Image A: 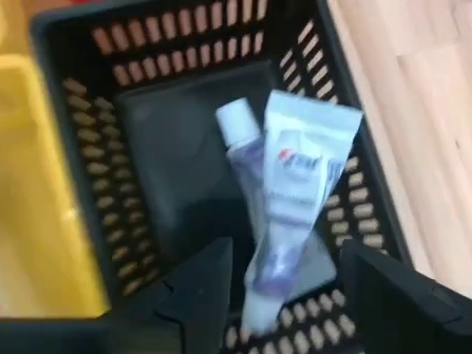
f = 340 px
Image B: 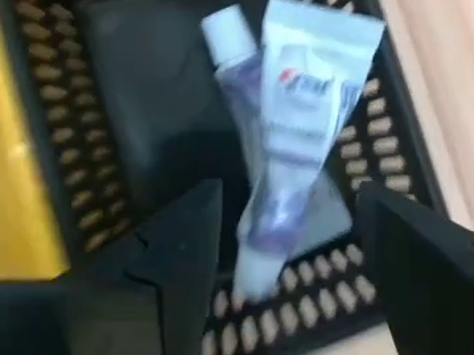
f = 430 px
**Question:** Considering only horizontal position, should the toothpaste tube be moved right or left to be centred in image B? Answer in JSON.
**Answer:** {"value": "left"}

